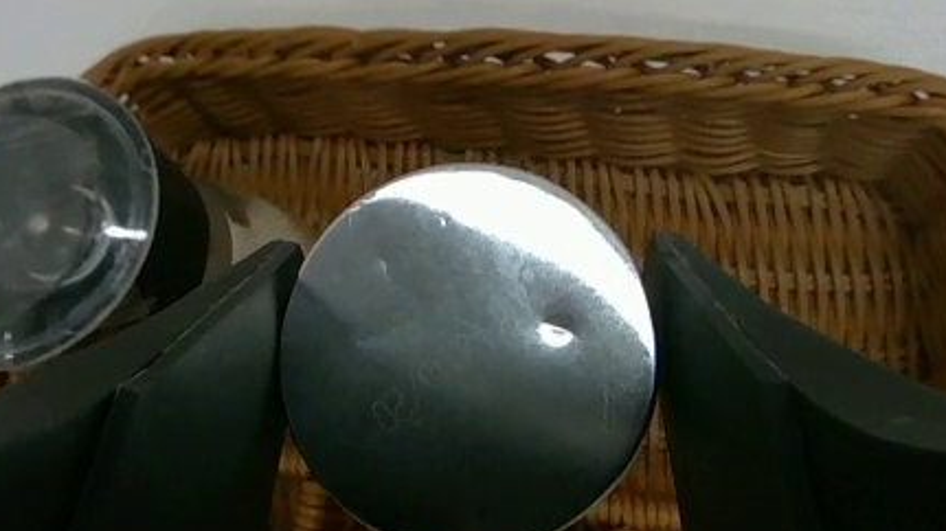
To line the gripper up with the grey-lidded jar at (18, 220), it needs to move 95 mm to the left.
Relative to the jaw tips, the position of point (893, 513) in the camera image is lower.
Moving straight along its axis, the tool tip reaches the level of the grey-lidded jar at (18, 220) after 21 mm.
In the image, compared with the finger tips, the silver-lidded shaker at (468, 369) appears lower.
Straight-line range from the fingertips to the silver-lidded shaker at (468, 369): 33 mm.
